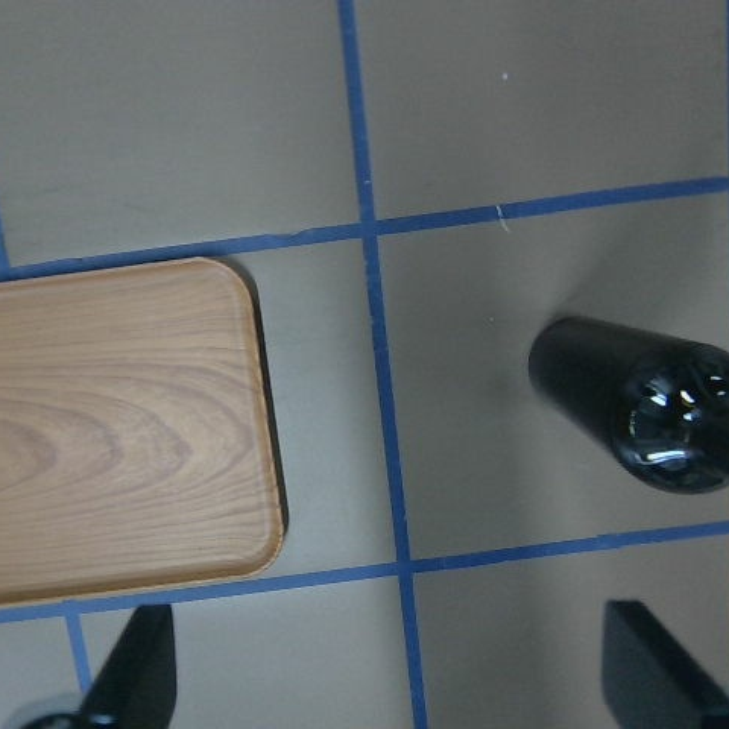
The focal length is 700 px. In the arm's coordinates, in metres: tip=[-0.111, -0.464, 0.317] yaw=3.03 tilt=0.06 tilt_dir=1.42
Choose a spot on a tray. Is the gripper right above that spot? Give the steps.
Tray: pixel (56, 436)
Spot straight below the gripper: (348, 372)
Gap right in the image ≈ -0.201 m
Gap up in the image ≈ -0.043 m
Image right, in the arm's axes = (cos(yaw), sin(yaw)) = (cos(3.03), sin(3.03)) = (-0.994, 0.111)
Image up, in the arm's axes = (-sin(yaw), cos(yaw)) = (-0.111, -0.994)
Move = gap right * image right + gap up * image up = -0.201 * (-0.994, 0.111) + (-0.043) * (-0.111, -0.994) = (0.205, 0.020) m
Goal = tip + move = (-0.111, -0.464) + (0.205, 0.020) = (0.094, -0.444) m
Distance to move = sqrt(0.205^2 + 0.020^2) = 0.206 m
Lined up (within 0.02 m)? 0.206 >= 0.02, so no
